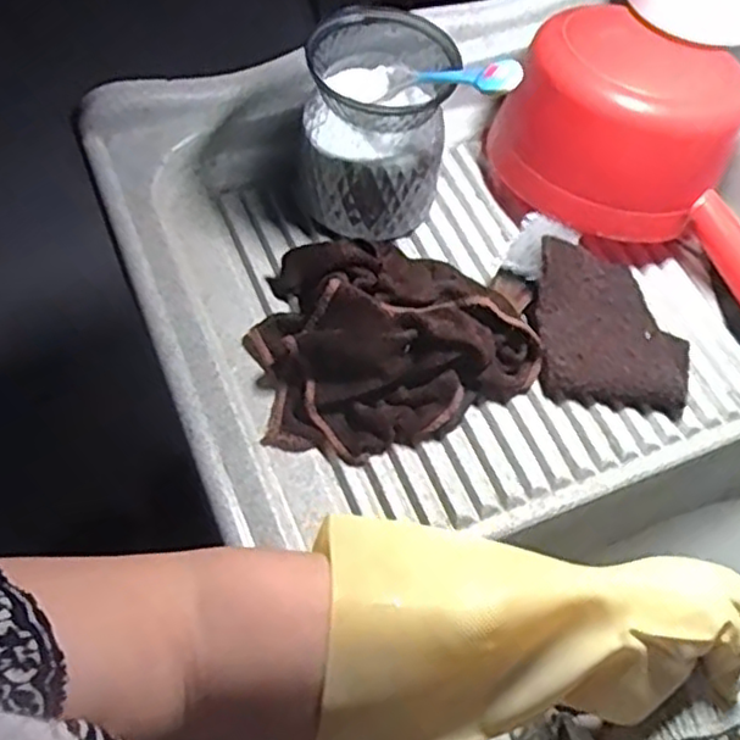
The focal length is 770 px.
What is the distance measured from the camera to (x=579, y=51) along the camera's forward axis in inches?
21.38

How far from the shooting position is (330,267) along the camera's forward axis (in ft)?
1.685

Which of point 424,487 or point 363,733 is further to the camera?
point 424,487

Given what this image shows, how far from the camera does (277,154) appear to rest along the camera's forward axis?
58.5 centimetres

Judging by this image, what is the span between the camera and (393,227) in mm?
568

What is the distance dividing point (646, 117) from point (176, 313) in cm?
34.4

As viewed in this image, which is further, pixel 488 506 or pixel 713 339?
pixel 713 339

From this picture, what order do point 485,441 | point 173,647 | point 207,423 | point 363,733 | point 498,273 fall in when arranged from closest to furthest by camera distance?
point 173,647, point 363,733, point 207,423, point 485,441, point 498,273

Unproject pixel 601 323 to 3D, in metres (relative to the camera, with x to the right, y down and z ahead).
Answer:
(0.165, -0.033, 0.546)

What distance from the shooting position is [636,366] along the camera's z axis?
530 millimetres

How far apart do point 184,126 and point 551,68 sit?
269 mm

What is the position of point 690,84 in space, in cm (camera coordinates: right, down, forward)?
(22.9, -20.4, 54.9)

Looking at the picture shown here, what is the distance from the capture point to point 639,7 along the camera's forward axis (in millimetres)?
589

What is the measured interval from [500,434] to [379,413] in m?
0.087

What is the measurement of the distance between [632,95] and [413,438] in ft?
0.923

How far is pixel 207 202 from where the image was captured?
22.51 inches

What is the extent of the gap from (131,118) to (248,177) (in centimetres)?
9.1

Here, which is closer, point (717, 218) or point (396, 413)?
point (396, 413)

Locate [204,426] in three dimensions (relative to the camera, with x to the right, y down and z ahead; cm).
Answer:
(-9.8, 3.3, 45.4)

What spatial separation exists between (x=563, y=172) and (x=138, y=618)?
0.423m

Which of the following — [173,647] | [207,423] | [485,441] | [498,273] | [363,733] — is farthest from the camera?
[498,273]

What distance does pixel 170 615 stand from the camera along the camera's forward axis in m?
0.323

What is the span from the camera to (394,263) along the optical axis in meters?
0.532
